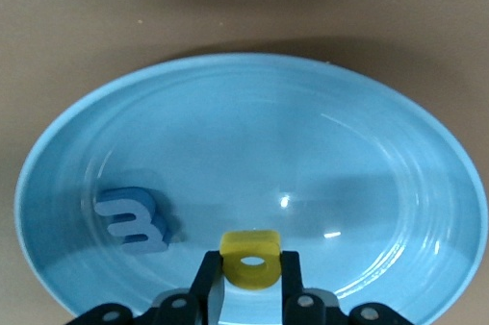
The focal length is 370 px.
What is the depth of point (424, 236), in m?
0.172
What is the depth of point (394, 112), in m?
0.131
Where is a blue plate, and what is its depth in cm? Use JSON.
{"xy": [425, 185], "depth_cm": 15.7}
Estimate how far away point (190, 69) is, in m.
0.125
